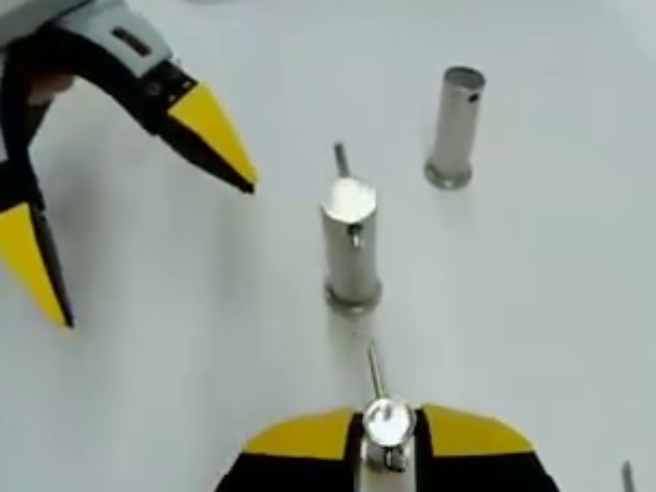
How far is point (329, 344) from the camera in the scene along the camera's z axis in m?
0.192

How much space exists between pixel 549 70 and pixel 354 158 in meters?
0.180

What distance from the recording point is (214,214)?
0.235 meters

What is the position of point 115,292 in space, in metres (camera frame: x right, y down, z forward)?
(-0.106, 0.024, 0.211)

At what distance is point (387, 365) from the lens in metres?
0.184

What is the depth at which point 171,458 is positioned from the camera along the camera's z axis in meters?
0.165

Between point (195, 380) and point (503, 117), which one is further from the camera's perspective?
point (503, 117)

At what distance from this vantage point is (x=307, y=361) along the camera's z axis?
18.7 cm

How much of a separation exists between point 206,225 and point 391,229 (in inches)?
3.74

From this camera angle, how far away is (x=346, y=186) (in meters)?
0.155

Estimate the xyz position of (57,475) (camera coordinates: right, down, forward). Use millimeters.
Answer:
(-122, 103, 158)

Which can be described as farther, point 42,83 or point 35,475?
point 42,83

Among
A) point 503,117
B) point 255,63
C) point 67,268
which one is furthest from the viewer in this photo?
point 255,63

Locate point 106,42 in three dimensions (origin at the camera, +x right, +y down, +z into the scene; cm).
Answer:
(-10.1, -8.7, 17.2)

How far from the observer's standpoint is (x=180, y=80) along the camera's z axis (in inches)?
7.01

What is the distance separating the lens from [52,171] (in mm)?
265

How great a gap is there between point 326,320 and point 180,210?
4.05 inches

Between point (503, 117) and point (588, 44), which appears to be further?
point (588, 44)

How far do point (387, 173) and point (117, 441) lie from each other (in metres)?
0.191

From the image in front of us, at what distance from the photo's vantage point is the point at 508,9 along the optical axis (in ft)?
1.175

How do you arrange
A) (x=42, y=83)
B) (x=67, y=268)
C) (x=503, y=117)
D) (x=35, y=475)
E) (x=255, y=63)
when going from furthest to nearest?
(x=255, y=63) → (x=503, y=117) → (x=67, y=268) → (x=42, y=83) → (x=35, y=475)

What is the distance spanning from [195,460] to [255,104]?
21.6 centimetres

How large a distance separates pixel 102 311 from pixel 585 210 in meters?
0.258
